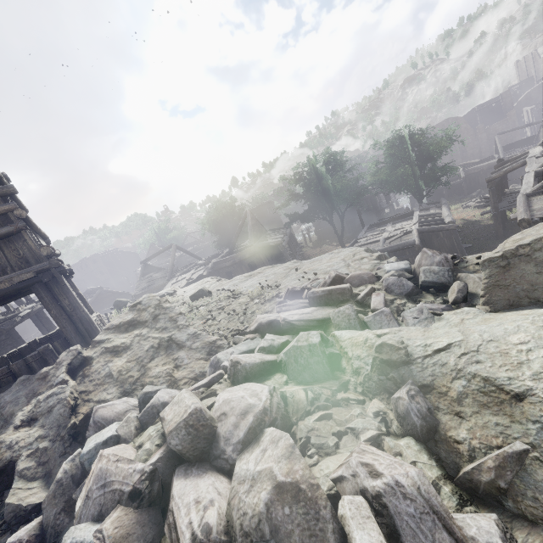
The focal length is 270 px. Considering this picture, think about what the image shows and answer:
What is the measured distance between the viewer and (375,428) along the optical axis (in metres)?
2.11

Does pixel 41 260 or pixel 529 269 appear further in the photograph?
pixel 41 260

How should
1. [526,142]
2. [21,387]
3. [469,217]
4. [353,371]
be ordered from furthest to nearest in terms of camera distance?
[526,142], [469,217], [21,387], [353,371]

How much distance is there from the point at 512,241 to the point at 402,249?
16436 mm

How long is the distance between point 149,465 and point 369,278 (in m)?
4.01

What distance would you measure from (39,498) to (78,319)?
478 centimetres

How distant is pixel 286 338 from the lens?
3600mm

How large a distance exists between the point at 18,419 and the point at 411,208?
47414 mm

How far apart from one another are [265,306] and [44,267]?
5369 millimetres

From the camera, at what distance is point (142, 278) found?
29.1 metres

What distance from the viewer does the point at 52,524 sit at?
8.61 ft

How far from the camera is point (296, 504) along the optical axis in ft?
4.59

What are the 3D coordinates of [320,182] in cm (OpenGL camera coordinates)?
(606, 1101, -3372)

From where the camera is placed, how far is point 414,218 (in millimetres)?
22688

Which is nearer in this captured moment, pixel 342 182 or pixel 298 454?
pixel 298 454

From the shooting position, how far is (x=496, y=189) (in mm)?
21609

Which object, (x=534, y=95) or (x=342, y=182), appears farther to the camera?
(x=534, y=95)

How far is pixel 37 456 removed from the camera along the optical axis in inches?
139

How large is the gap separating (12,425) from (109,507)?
3.59 meters

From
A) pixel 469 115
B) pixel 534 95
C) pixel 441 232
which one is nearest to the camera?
pixel 441 232

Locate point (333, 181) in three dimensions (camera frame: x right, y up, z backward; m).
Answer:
(8.02, 11.62, -34.91)

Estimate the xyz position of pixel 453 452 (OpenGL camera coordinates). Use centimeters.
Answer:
(122, -121, -182)

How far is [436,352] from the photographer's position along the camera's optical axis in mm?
2150
